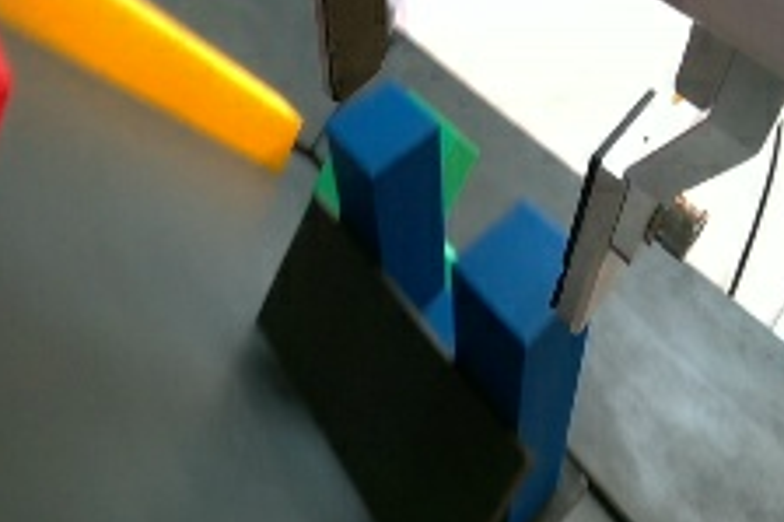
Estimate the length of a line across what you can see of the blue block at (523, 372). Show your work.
Actual span ≈ 9.8 cm
Opposite edges: (497, 223), (546, 499)
Apparent span = √((546 − 497)² + (499 − 223)²) = 280 px
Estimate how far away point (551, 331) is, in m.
0.150
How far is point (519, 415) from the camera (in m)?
0.162
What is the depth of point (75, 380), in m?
0.141
